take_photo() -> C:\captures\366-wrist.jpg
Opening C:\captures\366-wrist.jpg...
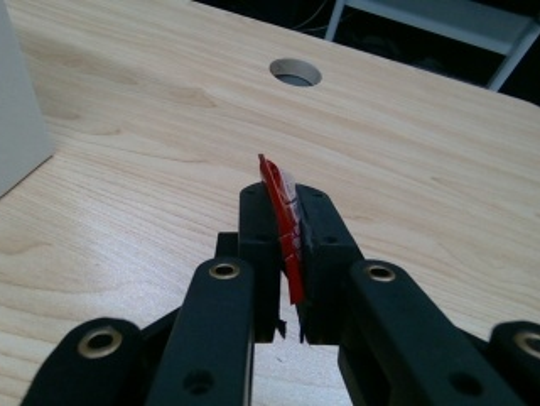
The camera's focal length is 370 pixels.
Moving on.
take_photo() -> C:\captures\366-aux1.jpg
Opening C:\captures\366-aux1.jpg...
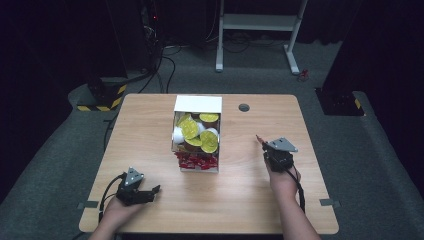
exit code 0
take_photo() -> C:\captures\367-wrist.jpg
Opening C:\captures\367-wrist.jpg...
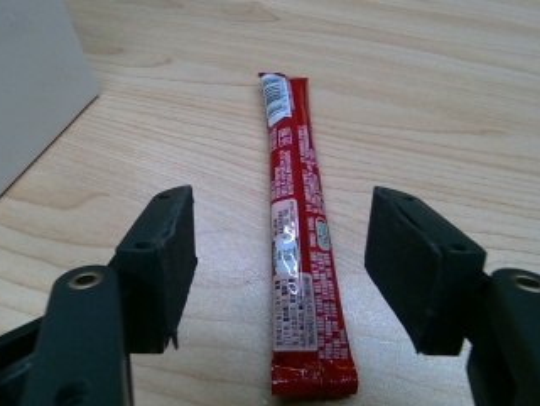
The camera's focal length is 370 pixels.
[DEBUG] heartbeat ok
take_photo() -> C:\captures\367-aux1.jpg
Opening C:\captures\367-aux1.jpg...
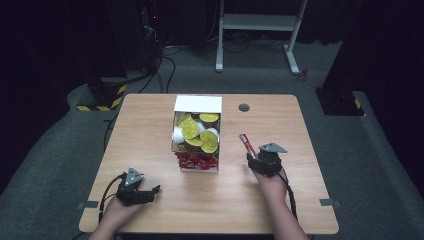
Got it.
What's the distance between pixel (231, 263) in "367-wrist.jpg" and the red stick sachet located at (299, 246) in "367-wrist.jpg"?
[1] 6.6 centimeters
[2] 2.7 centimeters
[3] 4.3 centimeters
[2]
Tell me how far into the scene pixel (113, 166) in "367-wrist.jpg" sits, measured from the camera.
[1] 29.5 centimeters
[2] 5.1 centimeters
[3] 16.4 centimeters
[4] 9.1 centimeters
[3]
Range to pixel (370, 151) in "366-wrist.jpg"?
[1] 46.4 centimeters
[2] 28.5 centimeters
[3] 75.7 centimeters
[2]
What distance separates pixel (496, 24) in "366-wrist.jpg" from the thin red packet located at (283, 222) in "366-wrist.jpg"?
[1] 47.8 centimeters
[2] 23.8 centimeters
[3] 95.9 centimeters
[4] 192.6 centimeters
[4]
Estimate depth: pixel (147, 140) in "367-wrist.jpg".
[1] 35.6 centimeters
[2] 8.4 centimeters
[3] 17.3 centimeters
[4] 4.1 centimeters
[3]
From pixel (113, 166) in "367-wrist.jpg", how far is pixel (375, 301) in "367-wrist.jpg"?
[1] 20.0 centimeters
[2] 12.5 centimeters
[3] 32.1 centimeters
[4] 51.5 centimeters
[2]
